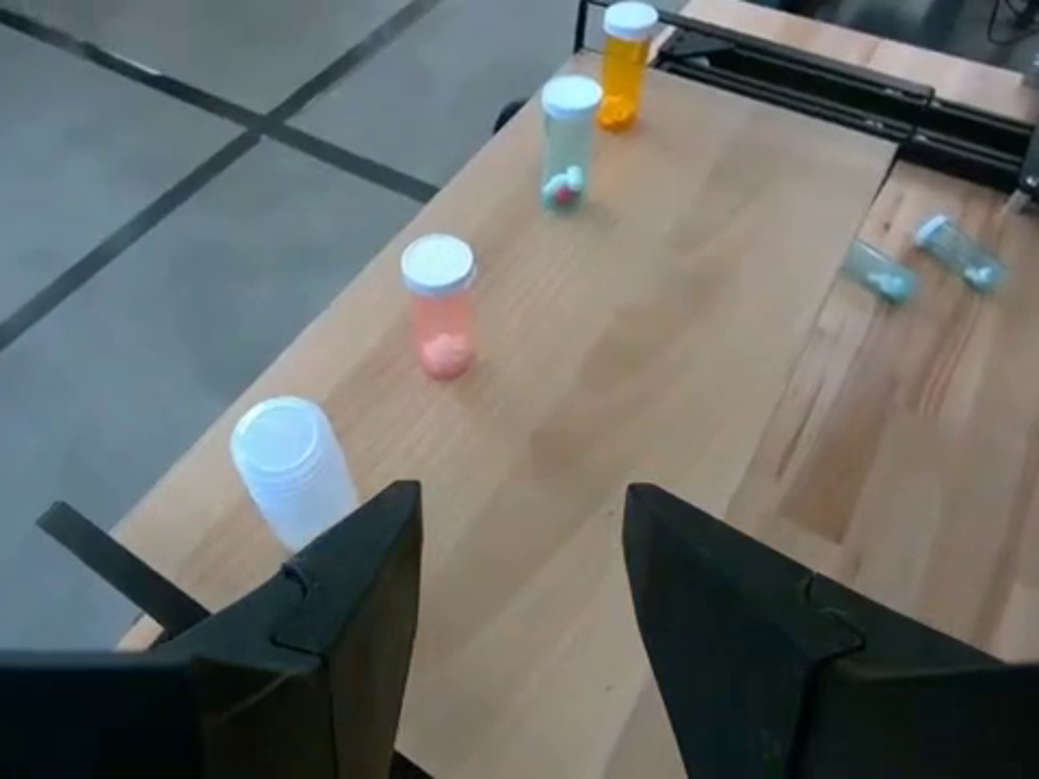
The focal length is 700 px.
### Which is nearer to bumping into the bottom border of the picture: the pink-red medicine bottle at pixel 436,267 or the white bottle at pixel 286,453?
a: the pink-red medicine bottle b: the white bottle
b

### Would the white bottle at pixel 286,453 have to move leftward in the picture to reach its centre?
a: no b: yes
a

